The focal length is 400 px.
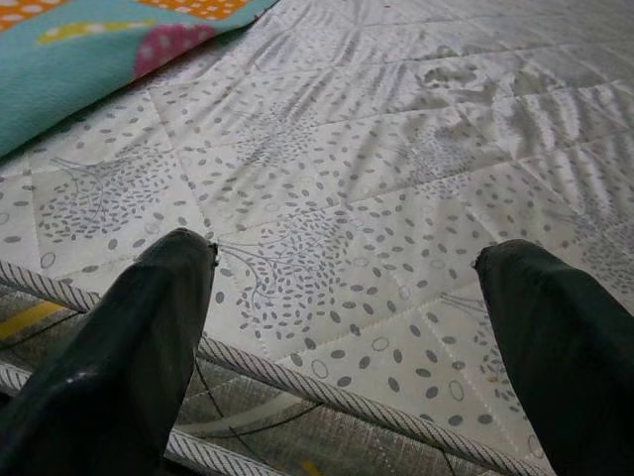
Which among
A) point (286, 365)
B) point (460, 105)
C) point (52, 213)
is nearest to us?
point (286, 365)

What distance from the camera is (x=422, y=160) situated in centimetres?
37.1

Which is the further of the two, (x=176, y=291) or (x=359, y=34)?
(x=359, y=34)

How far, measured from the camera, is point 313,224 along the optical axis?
11.79 inches

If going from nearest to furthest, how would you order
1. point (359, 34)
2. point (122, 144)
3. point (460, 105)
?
point (122, 144) → point (460, 105) → point (359, 34)

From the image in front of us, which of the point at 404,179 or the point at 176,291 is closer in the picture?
the point at 176,291

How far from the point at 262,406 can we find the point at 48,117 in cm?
27.9

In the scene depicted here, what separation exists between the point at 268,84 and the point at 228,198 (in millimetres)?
167

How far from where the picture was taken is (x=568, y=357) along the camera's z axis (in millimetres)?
68

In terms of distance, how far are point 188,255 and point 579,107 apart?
553 millimetres

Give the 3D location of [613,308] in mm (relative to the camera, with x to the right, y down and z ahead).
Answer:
(48, 12, 66)

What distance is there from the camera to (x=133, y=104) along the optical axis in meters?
0.356

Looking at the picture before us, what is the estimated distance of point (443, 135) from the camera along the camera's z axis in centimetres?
40.3

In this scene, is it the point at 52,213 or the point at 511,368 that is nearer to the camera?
the point at 511,368

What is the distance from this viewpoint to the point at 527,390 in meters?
0.082

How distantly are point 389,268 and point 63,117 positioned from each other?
0.942ft

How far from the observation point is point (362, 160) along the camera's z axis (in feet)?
1.172

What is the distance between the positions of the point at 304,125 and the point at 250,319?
8.05 inches

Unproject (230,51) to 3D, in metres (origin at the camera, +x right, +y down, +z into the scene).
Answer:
(-0.096, -0.202, 0.443)

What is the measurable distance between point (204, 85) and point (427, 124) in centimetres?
22.5

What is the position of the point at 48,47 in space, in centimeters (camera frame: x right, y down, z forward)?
(-23.2, -16.2, 34.8)

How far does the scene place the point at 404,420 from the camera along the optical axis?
21.7 cm

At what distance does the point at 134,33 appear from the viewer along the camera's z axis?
14.82 inches
